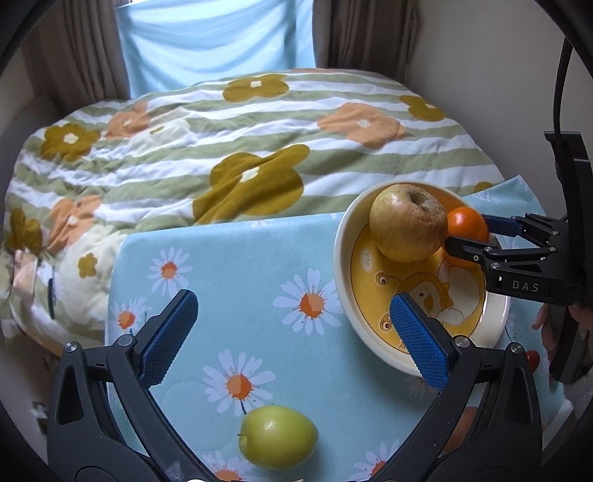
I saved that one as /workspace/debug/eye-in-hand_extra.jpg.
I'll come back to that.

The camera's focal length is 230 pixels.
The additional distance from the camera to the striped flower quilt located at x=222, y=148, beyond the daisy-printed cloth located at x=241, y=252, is 383 millimetres.
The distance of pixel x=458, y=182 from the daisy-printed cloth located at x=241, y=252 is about 612 millimetres.
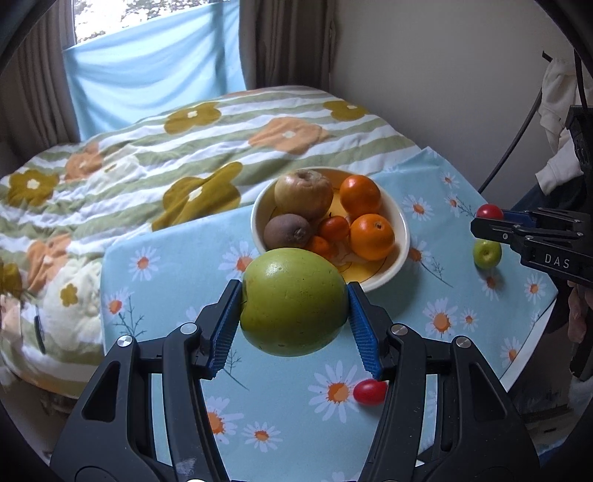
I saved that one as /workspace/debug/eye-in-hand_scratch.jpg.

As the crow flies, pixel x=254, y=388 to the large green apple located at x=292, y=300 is 160 millimetres.
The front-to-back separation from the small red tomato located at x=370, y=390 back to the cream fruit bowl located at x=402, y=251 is 88 millimetres.
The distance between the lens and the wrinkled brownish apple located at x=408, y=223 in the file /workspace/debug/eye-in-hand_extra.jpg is 160 millimetres.
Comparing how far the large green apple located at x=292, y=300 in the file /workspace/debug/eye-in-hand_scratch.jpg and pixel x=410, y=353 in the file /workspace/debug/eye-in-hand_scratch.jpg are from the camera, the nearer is pixel x=410, y=353 in the file /workspace/debug/eye-in-hand_scratch.jpg.
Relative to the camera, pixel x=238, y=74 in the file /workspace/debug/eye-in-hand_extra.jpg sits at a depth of 1103 millimetres.
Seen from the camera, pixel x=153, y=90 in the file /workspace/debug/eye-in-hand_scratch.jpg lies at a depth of 1001 millimetres.
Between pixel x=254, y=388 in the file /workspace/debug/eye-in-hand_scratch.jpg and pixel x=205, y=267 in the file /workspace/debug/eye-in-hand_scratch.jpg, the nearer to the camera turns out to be pixel x=254, y=388 in the file /workspace/debug/eye-in-hand_scratch.jpg.
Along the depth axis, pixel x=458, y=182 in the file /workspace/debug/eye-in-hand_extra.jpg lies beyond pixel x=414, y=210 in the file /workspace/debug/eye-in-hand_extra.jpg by 356 millimetres.
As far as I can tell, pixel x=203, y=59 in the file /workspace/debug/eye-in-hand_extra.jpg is 969 millimetres from the camera.
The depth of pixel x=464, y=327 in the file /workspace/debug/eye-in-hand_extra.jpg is 161 millimetres.
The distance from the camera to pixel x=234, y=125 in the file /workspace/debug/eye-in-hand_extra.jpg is 661 millimetres.
